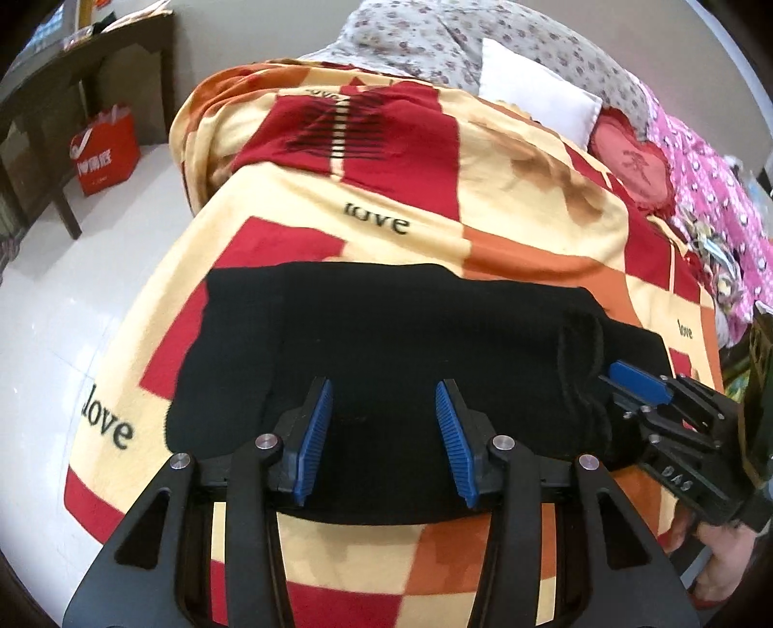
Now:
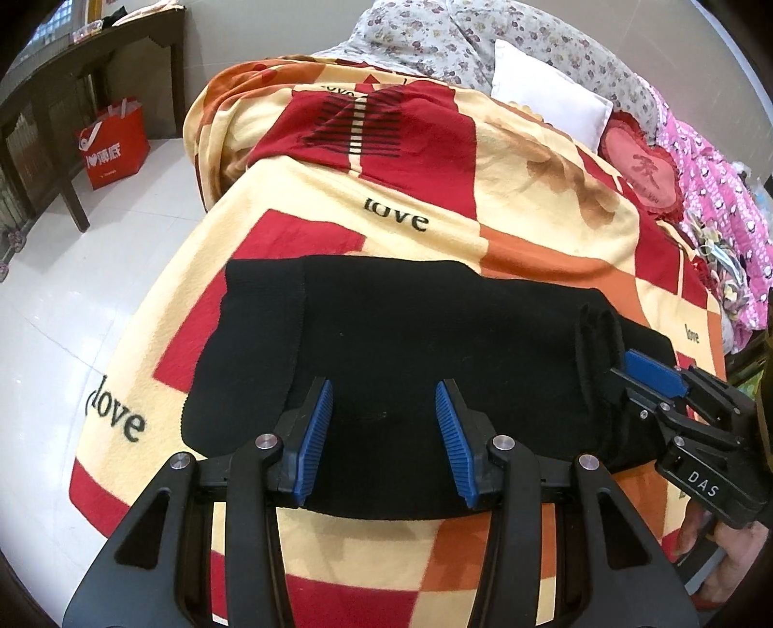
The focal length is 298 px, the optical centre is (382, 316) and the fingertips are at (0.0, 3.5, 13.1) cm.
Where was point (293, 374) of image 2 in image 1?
[273, 381]
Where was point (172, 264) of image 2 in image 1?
[156, 274]
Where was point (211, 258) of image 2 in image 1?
[193, 267]
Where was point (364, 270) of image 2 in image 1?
[344, 276]
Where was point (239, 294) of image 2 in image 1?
[220, 302]
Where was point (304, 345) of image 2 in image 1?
[283, 353]
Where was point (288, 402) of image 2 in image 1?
[266, 408]
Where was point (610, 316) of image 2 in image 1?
[592, 321]
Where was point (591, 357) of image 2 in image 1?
[574, 360]
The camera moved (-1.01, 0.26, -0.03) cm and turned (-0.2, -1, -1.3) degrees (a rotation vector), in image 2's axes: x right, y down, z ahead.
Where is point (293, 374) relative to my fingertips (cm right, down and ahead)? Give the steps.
Match in image 1: (273, 381)
Lens distortion: too large to triangulate
Depth by eye ≈ 13.7 cm
Right of the camera ≈ -4.3 cm
Down from the camera ≈ 2.8 cm
From the fingertips = (right, down, depth) - fingertips = (-4.3, 2.8, 13.7) - (0.0, 3.5, 13.1) = (-4.3, -0.7, 0.6) cm
Between the fingers? maybe
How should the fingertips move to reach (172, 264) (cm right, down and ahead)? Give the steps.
Match in image 1: (156, 274)
Lens distortion: too large to triangulate
Depth by eye ≈ 17.8 cm
Right of the camera ≈ -15.6 cm
Down from the camera ≈ -3.8 cm
From the fingertips = (right, down, depth) - fingertips = (-15.6, -3.8, 17.8) - (0.0, 3.5, 13.1) = (-15.6, -7.3, 4.7) cm
Between the fingers? no
